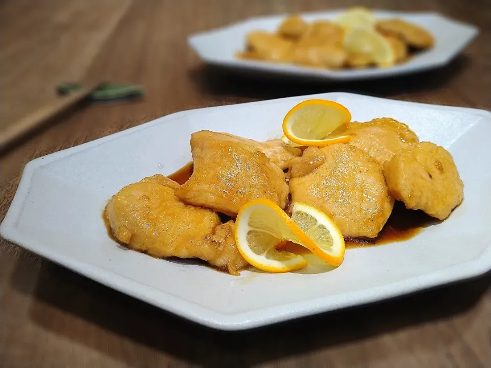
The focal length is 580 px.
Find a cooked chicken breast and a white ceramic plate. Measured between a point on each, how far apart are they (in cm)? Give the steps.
Cooked chicken breast: pixel (171, 225), depth: about 32.4 cm
White ceramic plate: pixel (427, 59), depth: about 53.8 cm
Offset across the image: about 25.3 cm
Depth offset = 53.8 - 32.4 = 21.4 cm
Straight-line distance = sqrt(offset across the image^2 + depth offset^2) = sqrt(25.3^2 + 21.4^2) = 33.1 cm
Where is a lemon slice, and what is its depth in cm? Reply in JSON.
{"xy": [281, 228], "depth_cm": 31.3}
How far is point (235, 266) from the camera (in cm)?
31.8
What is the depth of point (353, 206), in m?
0.341
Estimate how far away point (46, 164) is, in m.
0.336
